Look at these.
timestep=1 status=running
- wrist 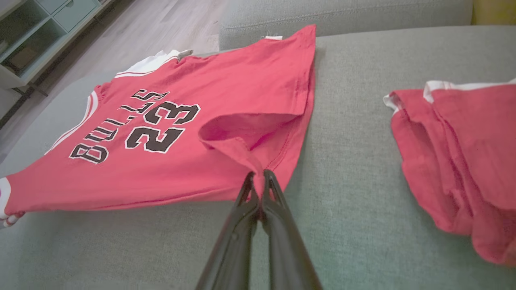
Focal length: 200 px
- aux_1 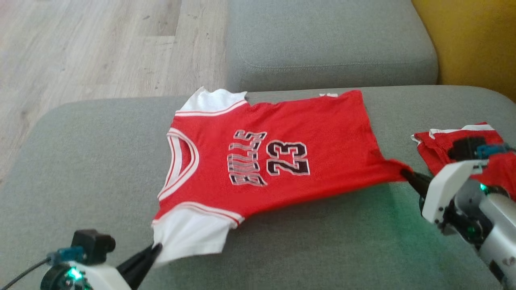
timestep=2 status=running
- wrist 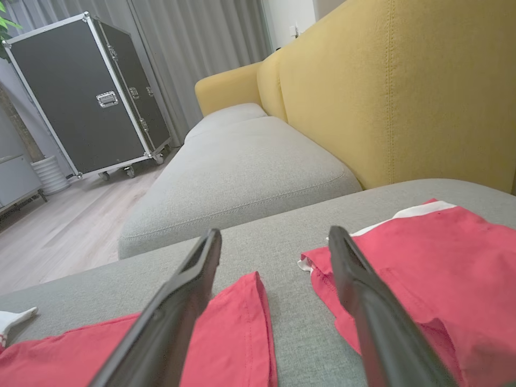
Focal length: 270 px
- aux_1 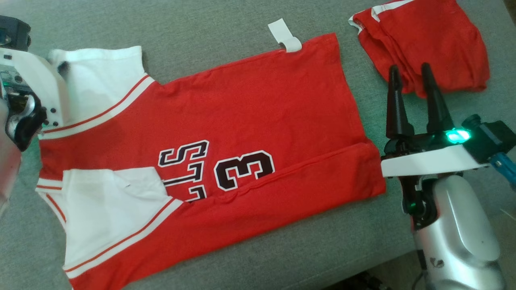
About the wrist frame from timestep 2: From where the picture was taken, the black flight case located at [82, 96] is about 2.31 metres away.
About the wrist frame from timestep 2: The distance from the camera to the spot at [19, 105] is 2.99 metres.
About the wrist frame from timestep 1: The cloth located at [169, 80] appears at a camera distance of 0.33 metres.
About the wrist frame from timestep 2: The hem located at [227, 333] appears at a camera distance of 0.20 metres.
